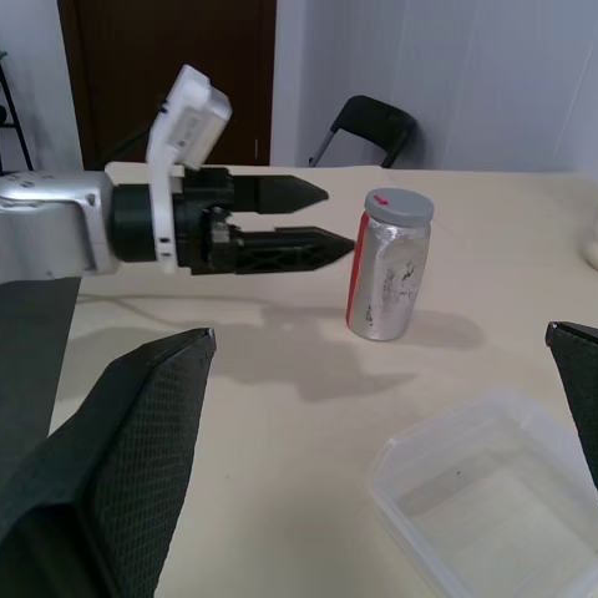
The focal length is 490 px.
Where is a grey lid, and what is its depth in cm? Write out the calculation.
Position in the image: (394, 206)
Opposite edges: (365, 202), (433, 212)
Size in the image = √((433 − 365)² + (212 − 202)²) = 69 px
Physical size ≈ 4.8 cm
Distance = focal length × physical size / size in the image = 490 × 4.8 / 69 = 34.1 cm
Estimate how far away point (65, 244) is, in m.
0.271
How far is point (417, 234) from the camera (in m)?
0.344
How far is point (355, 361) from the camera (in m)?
0.357
